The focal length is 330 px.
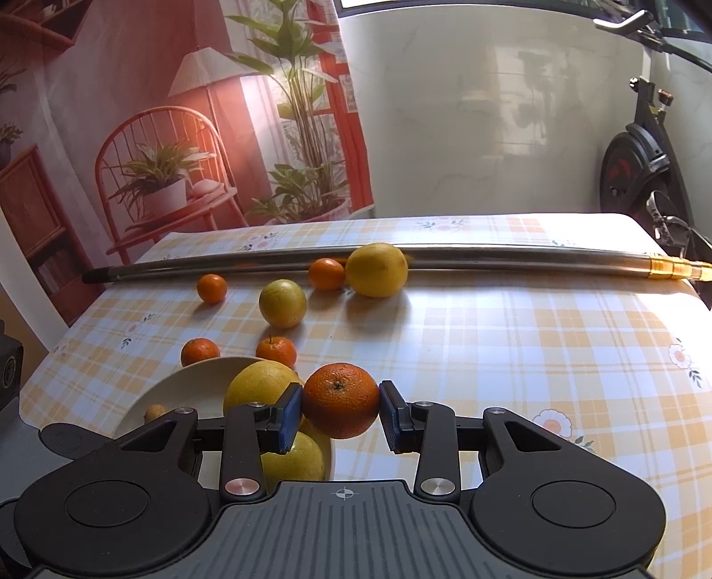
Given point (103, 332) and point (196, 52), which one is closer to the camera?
point (103, 332)

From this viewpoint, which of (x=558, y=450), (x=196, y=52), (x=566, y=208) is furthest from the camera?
(x=566, y=208)

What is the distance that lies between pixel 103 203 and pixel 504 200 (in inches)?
60.20

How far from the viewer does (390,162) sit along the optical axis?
4.261ft

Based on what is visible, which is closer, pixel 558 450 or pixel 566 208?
pixel 558 450

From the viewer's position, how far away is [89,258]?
812 millimetres

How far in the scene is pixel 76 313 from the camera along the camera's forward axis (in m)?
0.854

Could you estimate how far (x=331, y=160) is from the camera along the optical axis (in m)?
1.081

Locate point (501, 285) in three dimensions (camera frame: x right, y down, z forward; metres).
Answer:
(0.163, -0.026, 0.309)

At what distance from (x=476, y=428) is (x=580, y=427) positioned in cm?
16.3

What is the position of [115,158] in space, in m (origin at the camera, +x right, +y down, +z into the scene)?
(-0.655, -0.444, 0.726)

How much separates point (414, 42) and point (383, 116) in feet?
1.163

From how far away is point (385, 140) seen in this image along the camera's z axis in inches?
48.89

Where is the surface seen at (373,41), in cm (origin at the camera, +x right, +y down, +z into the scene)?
(12.5, -104.9, 97.5)

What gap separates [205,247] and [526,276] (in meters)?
0.496

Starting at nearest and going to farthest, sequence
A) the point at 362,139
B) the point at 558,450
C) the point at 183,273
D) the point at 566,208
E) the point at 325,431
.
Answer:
the point at 558,450, the point at 325,431, the point at 183,273, the point at 362,139, the point at 566,208

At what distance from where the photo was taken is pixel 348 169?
1.126 meters

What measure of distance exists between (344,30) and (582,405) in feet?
4.637

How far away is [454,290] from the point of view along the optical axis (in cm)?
32.1

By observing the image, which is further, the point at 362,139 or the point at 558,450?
the point at 362,139

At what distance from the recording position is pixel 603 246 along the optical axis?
32.6 centimetres

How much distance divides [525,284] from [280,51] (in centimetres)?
100.8

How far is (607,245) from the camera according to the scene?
325 mm
